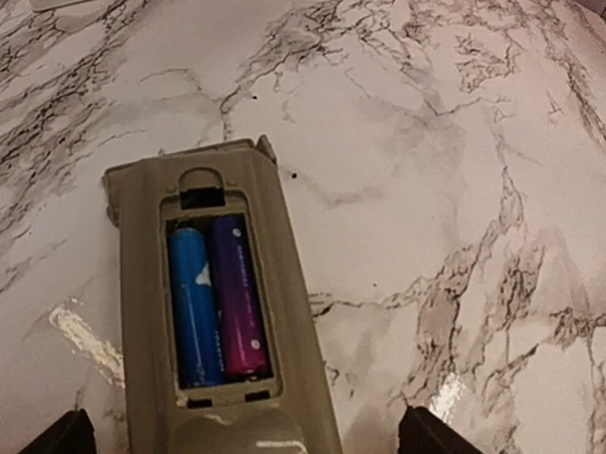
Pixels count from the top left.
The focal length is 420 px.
Shifting the purple battery near <242, 300> which way, left or right in the camera view, would widen the horizontal gap between it and the remote control?
right
Cutting the print down the middle and keeping only the right piece, would you still have most of the remote control?
no
